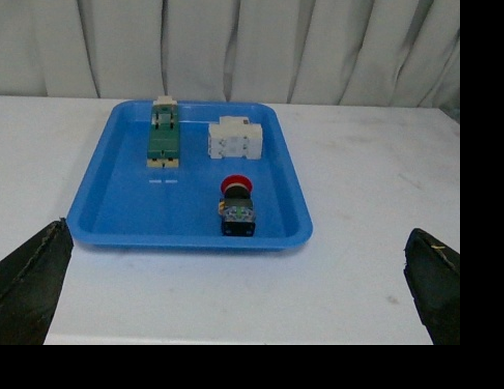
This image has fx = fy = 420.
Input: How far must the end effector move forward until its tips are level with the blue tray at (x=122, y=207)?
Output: 31.9 cm
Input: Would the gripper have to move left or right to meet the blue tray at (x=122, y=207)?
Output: Left
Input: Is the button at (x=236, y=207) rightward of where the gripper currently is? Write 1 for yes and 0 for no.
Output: 1
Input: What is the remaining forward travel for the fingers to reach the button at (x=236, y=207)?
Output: 28.3 cm
